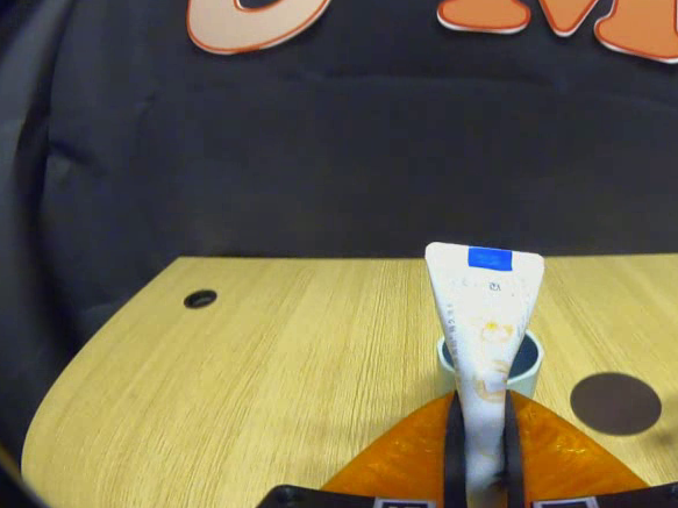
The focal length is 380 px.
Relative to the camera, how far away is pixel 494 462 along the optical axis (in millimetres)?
85

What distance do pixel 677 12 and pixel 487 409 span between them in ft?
0.855

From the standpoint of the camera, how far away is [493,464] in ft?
0.276

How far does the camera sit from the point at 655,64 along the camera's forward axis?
0.135m

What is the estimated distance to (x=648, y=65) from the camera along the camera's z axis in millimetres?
137

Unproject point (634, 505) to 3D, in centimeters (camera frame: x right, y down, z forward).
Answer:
(4.9, 5.9, 3.9)

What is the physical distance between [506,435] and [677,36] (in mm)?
255

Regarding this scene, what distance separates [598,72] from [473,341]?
18.9 cm

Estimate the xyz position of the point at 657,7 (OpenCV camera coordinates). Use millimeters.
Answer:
(158, -168, 107)

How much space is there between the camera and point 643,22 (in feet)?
0.382

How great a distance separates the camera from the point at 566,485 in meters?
0.060

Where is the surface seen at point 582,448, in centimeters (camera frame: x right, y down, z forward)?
(6.1, 6.4, 7.4)

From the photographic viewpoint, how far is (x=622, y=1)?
0.375 ft

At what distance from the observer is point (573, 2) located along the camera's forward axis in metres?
0.125

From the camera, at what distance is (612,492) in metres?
0.052

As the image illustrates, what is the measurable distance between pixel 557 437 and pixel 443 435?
35 millimetres
